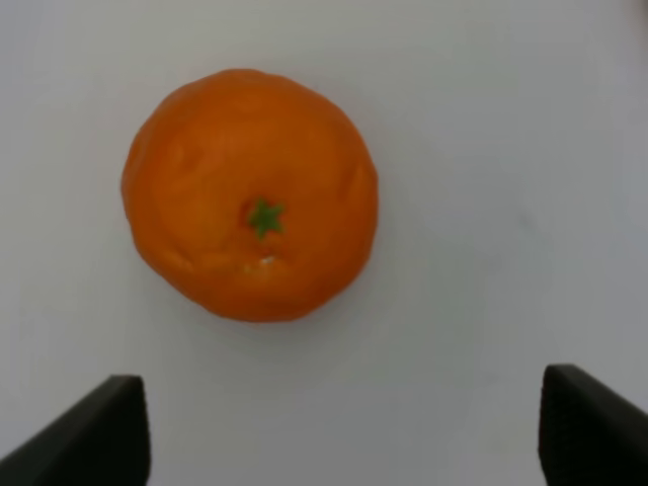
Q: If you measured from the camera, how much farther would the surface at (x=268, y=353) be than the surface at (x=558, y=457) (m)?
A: approx. 0.105 meters
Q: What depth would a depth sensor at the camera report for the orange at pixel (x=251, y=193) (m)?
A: approx. 0.151 meters
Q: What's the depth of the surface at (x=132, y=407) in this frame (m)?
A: approx. 0.111 meters
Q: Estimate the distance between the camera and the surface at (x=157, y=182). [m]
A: approx. 0.150 meters
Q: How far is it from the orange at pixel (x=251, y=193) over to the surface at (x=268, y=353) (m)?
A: approx. 0.083 meters
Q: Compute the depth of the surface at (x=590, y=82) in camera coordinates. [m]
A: approx. 0.213 meters
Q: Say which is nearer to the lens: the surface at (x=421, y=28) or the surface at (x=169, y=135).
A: the surface at (x=169, y=135)
